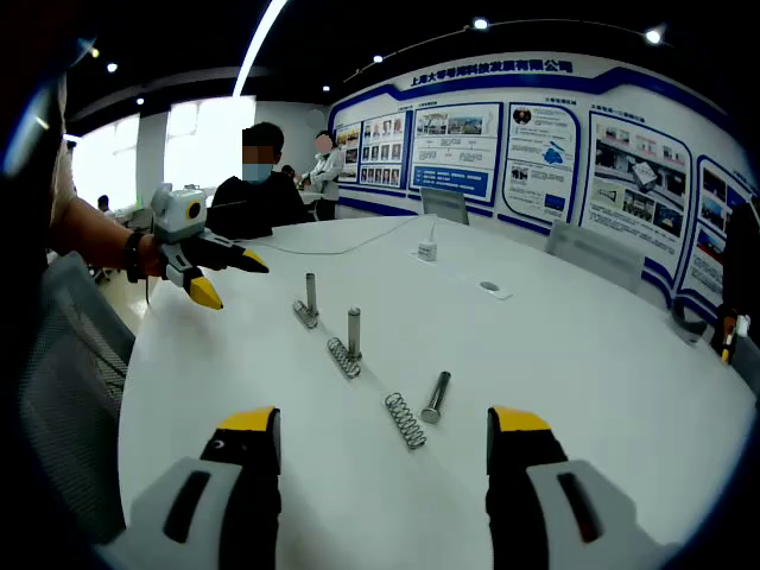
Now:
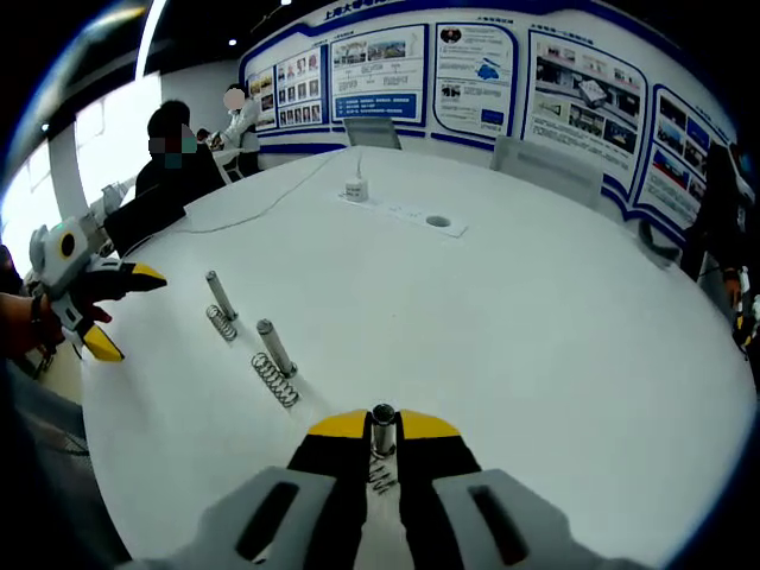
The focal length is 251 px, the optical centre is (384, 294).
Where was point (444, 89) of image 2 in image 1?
[514, 171]
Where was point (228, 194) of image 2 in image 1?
[314, 228]
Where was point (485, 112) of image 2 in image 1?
[548, 197]
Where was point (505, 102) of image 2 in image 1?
[567, 188]
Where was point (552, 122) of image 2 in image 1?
[608, 209]
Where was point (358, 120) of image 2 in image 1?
[433, 191]
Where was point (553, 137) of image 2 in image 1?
[608, 224]
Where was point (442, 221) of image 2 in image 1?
[492, 286]
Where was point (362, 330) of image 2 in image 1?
[417, 344]
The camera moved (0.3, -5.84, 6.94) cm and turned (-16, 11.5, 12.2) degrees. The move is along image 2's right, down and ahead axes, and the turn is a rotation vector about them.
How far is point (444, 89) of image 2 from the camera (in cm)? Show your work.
Same point in image 1: (514, 171)
Lens distortion: too large to triangulate
Depth ~ 148.3 cm
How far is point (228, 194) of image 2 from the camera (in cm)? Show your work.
Same point in image 1: (314, 228)
Lens distortion: too large to triangulate
Depth ~ 56.1 cm
